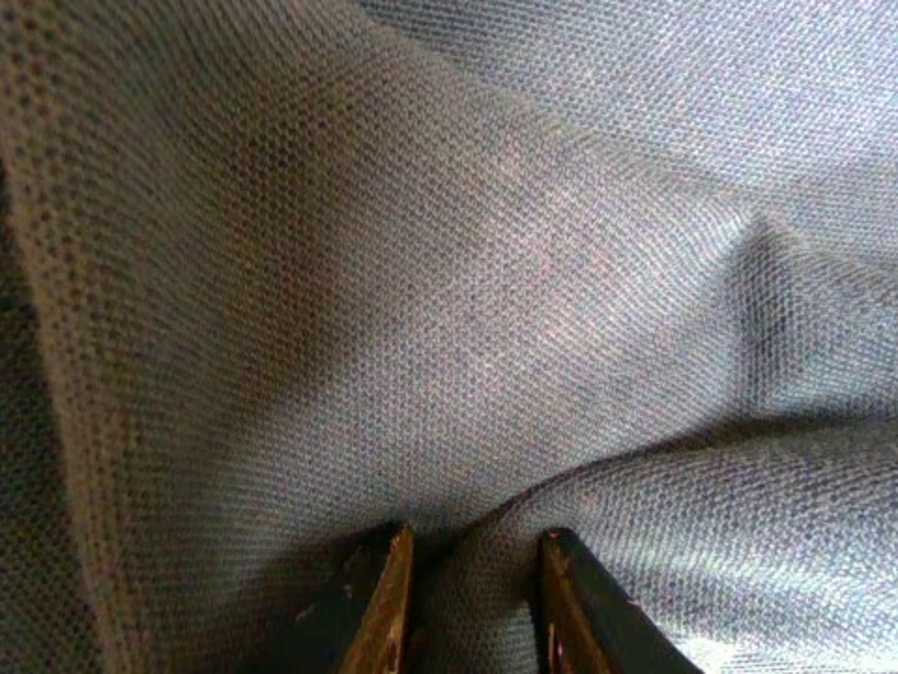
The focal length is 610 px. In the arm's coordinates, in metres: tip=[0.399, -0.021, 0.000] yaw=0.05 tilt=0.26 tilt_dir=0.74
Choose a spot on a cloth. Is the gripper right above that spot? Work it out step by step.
Cloth: at (461, 287)
Where the gripper would land: (471, 553)
Gap right in the picture ~ -0.003 m
Gap up in the picture ~ 0.044 m
Picture right, in the arm's axes = (cos(yaw), sin(yaw)) = (cos(0.05), sin(0.05)) = (0.999, 0.050)
Picture up, in the arm's axes = (-sin(yaw), cos(yaw)) = (-0.050, 0.999)
Move = gap right * picture right + gap up * picture up = -0.003 * (0.999, 0.050) + 0.044 * (-0.050, 0.999) = (-0.005, 0.044) m
New position = tip + move = (0.399, -0.021) + (-0.005, 0.044) = (0.394, 0.023) m
Length of the move = sqrt((-0.005)**2 + 0.044**2) = 0.044 m
Lined up (within 0.02 m)? 0.044 >= 0.02, so no
